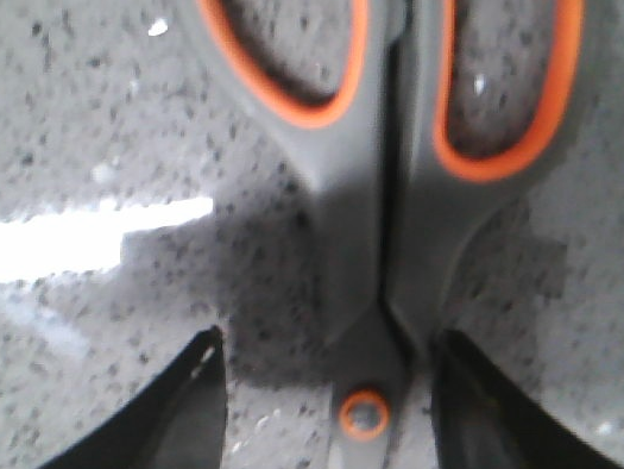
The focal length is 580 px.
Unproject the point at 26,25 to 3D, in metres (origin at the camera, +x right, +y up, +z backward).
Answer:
(-0.056, 0.041, -0.115)

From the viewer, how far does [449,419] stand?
10.5 centimetres

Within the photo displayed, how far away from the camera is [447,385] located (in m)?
0.105

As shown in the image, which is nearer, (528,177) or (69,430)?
(528,177)

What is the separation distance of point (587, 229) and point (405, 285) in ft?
0.133

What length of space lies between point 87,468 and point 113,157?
6.7 cm

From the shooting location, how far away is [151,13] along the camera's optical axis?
0.372ft

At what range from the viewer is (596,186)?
118 millimetres

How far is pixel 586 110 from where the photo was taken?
11.0 cm

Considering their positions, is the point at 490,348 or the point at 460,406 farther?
the point at 490,348

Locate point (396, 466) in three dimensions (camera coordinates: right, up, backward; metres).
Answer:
(0.020, -0.054, -0.137)

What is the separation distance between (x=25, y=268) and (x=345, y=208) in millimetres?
71

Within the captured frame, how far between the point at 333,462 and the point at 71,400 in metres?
0.061

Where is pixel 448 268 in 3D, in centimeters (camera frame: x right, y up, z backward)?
(2.7, -0.7, -11.6)

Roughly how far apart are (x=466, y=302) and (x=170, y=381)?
65 millimetres

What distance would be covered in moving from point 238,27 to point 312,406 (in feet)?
0.273

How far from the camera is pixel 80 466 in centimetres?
7.3

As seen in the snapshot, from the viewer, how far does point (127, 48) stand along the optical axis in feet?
0.378

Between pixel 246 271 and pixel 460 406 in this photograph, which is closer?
pixel 460 406

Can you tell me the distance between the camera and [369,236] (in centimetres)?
11.3

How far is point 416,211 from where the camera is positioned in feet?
0.369
